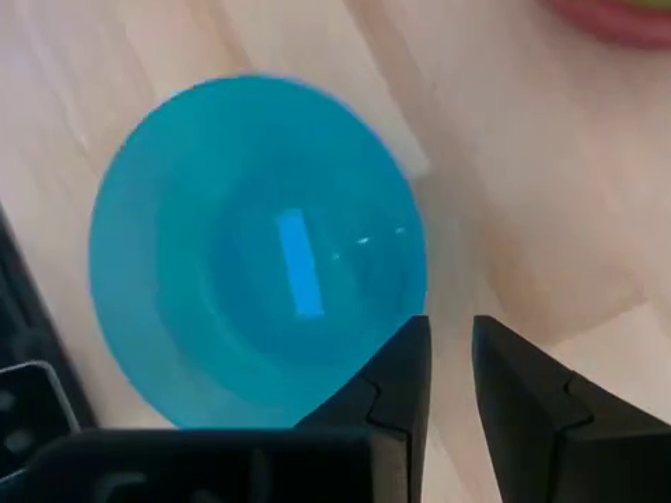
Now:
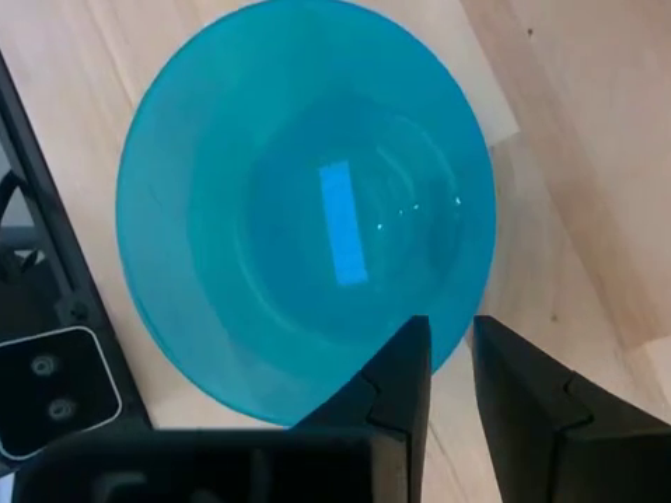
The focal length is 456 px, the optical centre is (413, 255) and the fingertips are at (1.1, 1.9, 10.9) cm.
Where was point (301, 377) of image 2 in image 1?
[261, 404]
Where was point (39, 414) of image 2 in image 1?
out of view
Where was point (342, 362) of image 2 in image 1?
[299, 387]
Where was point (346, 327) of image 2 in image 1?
[305, 355]
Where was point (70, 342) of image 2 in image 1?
[24, 378]
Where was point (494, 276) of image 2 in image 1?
[427, 298]
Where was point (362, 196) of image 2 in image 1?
[316, 238]
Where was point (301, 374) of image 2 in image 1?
[261, 401]
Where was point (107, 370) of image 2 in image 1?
[63, 401]
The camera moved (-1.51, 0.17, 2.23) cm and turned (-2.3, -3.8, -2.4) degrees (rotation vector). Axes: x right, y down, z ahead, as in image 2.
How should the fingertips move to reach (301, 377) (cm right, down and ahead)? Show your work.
In image 1: (261, 404)
Lens distortion: too large to triangulate
Estimated depth ≈ 15.4 cm
Right of the camera = (x - centre x) × depth / focal length = (301 - 413) × 15.4 / 456 = -3.8 cm
Down from the camera = (y - centre y) × depth / focal length = (377 - 255) × 15.4 / 456 = 4.1 cm
Offset = (right, down, depth) - fingertips = (-3.8, 4.1, 15.4) - (1.1, 1.9, 10.9) = (-4.9, 2.2, 4.5) cm
Between the fingers? no
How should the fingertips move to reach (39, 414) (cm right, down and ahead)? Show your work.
In image 1: out of view, so can't triangulate
Estimated depth ≈ 17.0 cm
Right of the camera ≈ -14.1 cm
Down from the camera ≈ 6.0 cm
Offset = (right, down, depth) - fingertips = (-14.1, 6.0, 17.0) - (1.1, 1.9, 10.9) = (-15.2, 4.1, 6.1) cm
Between the fingers? no
